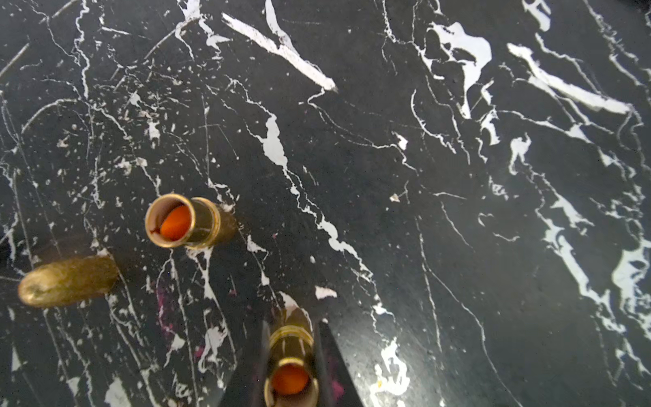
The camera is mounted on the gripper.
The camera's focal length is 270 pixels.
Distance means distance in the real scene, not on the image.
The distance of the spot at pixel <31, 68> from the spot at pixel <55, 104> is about twenty-seven millimetres.
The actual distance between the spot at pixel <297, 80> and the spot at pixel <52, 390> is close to one hundred ninety-five millimetres.
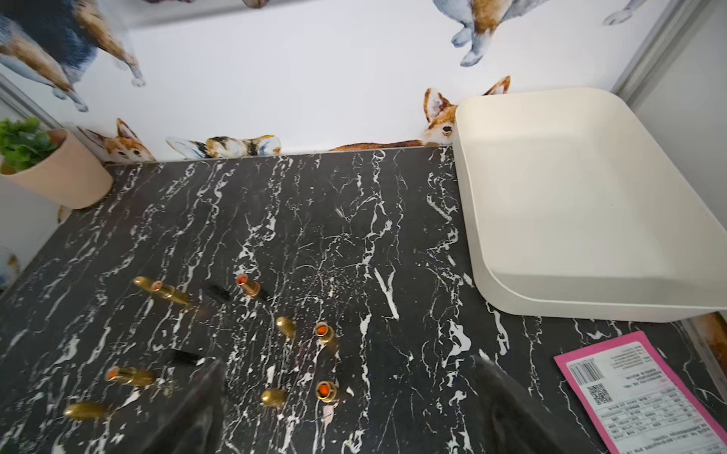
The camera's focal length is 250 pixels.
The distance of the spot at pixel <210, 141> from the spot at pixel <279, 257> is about three hundred fifty-three millimetres.
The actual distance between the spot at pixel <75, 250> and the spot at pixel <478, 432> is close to seven hundred sixty-six millimetres.
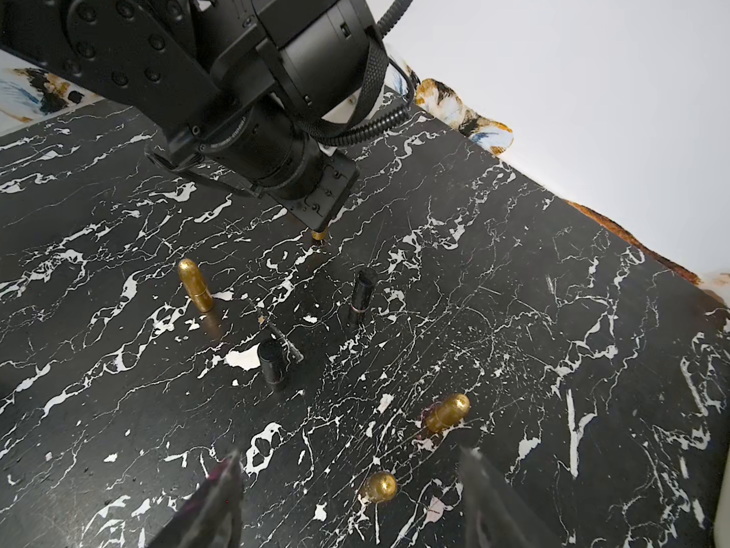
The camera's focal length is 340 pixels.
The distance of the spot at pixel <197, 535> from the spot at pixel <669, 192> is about six hundred millimetres.
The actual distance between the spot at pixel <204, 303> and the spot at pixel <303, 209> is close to one hundred forty-six millimetres.
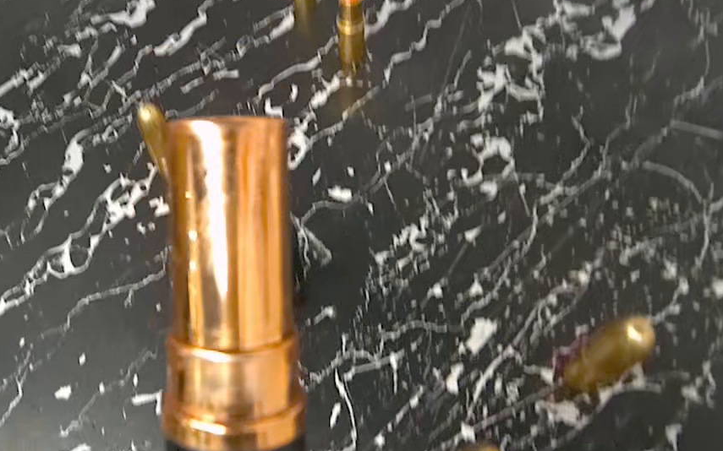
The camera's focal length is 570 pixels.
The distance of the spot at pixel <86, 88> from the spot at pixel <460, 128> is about two hundred eighty-two millimetres.
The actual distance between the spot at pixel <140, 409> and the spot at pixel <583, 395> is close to two hundred thirty-six millimetres.
